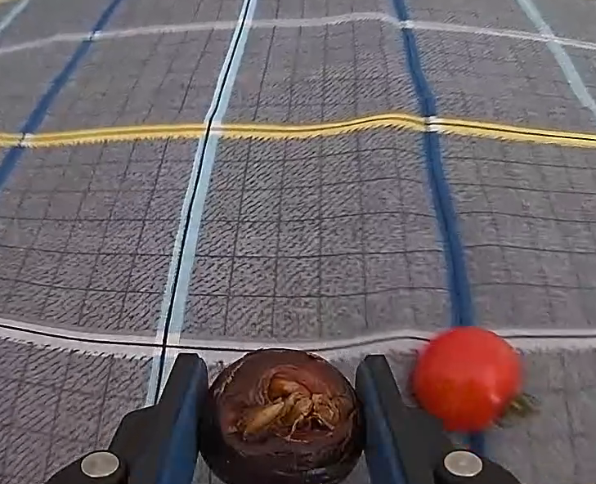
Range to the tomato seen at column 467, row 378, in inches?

The tomato seen at column 467, row 378 lies at roughly 5.2 in from the camera.

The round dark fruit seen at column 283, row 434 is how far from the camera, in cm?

The distance between the lens and the round dark fruit seen at column 283, row 434 is 9.9 cm.

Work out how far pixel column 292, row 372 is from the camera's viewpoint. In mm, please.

The estimated depth of pixel column 292, row 372 from the camera is 108 mm.

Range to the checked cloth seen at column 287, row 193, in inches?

Along the camera's viewing axis, the checked cloth seen at column 287, row 193 is 8.2 in out.

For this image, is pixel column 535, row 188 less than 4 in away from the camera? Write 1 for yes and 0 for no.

0

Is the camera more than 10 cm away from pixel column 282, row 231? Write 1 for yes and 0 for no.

1

